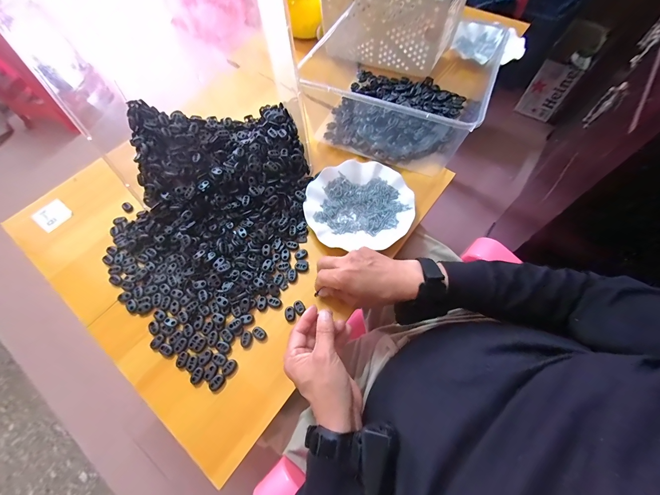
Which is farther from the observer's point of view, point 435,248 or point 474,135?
point 474,135

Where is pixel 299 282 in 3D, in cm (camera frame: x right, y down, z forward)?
(-4.8, 5.5, 43.6)

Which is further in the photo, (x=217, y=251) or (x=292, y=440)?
(x=217, y=251)

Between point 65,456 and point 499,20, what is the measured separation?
1.678m

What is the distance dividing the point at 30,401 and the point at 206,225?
90.6 cm

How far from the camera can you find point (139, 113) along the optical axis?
0.469 meters

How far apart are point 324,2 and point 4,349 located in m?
1.374

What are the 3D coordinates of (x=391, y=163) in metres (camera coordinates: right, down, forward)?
(0.116, -0.158, 0.524)

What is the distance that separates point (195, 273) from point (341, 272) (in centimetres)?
23.9

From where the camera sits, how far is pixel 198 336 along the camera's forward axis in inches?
15.62

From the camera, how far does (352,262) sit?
1.194ft

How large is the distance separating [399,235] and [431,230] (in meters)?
0.770

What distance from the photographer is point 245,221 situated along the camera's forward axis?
472mm

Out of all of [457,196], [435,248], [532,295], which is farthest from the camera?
[457,196]

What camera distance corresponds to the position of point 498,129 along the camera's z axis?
1.550m

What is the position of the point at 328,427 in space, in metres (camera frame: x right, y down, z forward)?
(-0.002, 0.185, 0.287)

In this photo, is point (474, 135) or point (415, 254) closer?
point (415, 254)

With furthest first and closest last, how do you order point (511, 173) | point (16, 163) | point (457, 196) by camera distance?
1. point (16, 163)
2. point (511, 173)
3. point (457, 196)

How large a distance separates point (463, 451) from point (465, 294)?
18.2cm

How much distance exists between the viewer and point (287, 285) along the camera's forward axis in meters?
0.432

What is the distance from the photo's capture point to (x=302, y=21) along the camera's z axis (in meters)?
0.697

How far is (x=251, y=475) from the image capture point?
2.398ft

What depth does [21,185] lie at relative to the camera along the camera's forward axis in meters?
1.548
